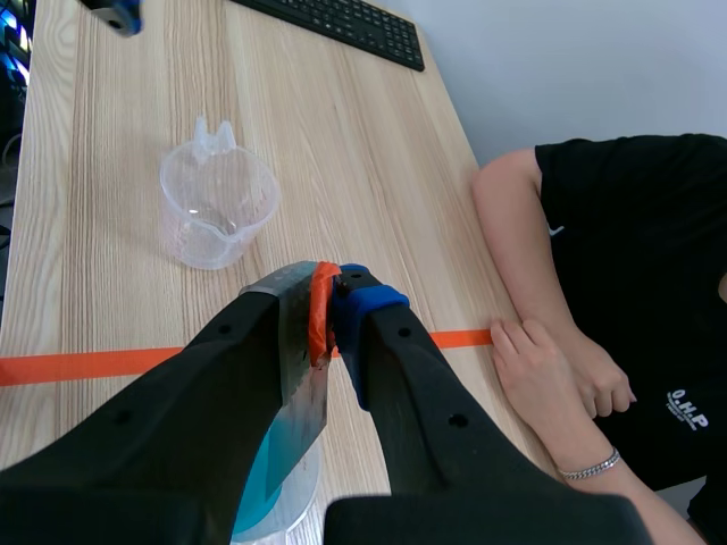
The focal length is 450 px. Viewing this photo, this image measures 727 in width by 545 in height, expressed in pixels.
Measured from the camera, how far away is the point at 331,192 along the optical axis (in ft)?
1.760

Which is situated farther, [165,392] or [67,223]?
[67,223]

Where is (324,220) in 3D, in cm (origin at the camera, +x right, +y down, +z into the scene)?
(-5.2, -5.6, 51.0)

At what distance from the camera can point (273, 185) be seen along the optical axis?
1.266ft

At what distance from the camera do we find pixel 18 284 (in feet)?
1.081

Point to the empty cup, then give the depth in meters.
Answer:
(219, 206), 0.449 meters

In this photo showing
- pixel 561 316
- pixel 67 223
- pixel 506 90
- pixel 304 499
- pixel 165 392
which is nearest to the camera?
pixel 165 392

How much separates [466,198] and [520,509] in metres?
0.651

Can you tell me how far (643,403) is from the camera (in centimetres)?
57.4

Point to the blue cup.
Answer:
(273,500)

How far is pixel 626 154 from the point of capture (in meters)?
0.567

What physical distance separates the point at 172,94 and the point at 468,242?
411mm

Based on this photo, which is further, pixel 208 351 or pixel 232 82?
pixel 232 82

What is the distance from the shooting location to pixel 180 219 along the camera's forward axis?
1.111 feet

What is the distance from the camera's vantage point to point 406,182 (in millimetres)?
617

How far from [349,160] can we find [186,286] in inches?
11.01

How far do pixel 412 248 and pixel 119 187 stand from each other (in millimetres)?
327

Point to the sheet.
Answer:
(298,387)

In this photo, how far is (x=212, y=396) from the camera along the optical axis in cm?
7.7

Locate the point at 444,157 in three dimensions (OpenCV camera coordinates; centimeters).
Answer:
(11.6, -17.5, 69.2)
